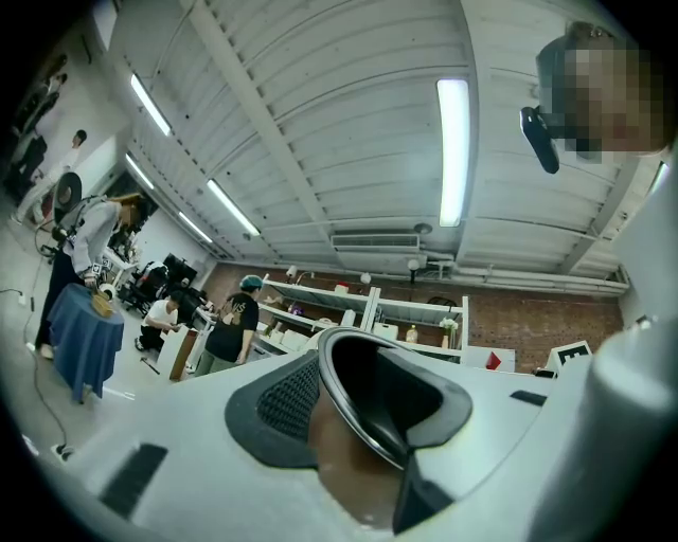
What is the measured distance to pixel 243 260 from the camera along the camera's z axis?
14.249 feet

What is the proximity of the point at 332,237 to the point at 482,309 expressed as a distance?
2.400 m

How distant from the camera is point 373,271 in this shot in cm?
259.9

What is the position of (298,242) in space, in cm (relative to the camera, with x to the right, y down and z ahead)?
(-95.1, -57.6, 318.2)

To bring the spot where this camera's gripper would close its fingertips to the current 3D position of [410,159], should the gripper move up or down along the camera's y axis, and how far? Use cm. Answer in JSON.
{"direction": "up", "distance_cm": 113.5}

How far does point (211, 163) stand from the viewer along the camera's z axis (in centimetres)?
187.4

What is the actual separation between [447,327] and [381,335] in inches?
25.20

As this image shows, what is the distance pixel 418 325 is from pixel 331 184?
2.150m

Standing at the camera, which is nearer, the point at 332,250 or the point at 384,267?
the point at 384,267

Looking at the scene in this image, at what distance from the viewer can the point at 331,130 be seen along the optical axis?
127.6 centimetres

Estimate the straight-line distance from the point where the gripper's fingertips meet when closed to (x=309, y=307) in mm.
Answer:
2679

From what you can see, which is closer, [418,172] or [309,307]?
[418,172]

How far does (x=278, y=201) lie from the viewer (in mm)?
2342

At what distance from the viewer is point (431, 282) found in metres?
2.251

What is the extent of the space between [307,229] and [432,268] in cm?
214.7

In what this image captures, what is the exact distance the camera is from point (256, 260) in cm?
405.6

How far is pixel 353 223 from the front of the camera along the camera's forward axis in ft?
7.594

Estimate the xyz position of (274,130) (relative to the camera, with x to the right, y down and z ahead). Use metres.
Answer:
(-0.743, -1.499, 1.303)

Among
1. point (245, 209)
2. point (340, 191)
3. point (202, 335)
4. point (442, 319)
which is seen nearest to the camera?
point (442, 319)

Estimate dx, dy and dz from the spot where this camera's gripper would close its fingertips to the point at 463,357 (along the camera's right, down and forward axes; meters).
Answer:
(1.043, 0.713, 1.018)

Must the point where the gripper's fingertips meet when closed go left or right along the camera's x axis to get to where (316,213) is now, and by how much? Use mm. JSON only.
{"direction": "left", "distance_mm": 406}

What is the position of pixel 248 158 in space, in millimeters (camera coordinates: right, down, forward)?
(-1320, -1551, 1736)

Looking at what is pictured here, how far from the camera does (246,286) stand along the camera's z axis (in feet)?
4.765

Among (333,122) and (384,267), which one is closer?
(333,122)

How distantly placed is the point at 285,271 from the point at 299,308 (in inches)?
58.11

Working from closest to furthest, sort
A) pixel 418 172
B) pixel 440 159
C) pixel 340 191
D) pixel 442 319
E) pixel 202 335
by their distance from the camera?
pixel 440 159, pixel 418 172, pixel 442 319, pixel 340 191, pixel 202 335

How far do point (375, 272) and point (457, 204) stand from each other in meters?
1.627
